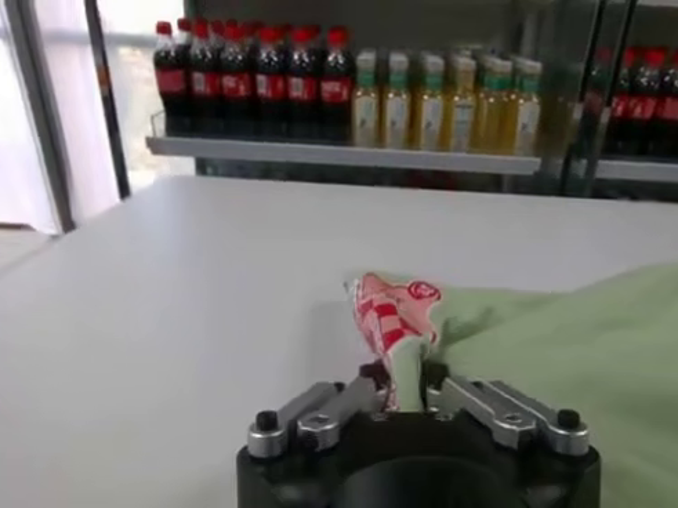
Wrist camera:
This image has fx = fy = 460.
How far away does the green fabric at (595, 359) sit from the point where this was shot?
23.2 cm

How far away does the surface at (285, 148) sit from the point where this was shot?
103.7 cm

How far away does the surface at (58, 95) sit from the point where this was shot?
173.2 cm

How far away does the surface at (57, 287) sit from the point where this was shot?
31.2 cm

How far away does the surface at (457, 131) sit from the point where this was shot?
100.8 cm

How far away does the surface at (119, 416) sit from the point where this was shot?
21.4 cm

